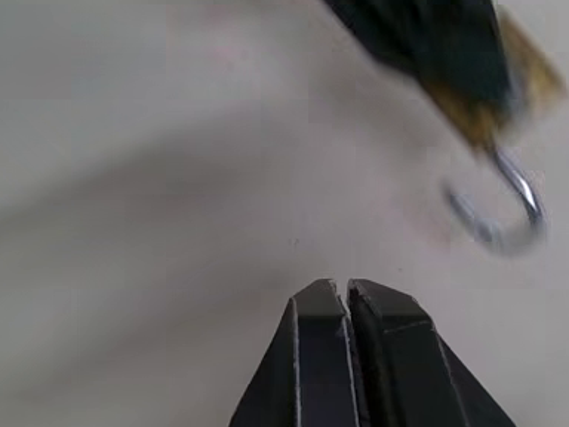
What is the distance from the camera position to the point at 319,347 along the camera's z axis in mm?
71

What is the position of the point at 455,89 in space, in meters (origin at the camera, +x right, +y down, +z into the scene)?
(0.035, -0.025, 0.123)

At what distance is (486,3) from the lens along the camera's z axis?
0.119m

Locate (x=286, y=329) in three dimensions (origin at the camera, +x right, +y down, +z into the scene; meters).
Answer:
(0.000, 0.015, 0.075)

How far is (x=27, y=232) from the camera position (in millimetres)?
141

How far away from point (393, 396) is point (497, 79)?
0.080 metres

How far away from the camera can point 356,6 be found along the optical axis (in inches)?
4.83

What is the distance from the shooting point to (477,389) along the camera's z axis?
6.6 centimetres

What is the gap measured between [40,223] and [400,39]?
0.310 ft

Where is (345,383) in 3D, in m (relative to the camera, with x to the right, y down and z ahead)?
(0.007, 0.020, 0.067)

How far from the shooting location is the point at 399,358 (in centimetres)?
6.8

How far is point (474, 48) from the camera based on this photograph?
0.120 meters

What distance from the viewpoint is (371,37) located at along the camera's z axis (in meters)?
0.125

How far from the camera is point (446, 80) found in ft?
0.404
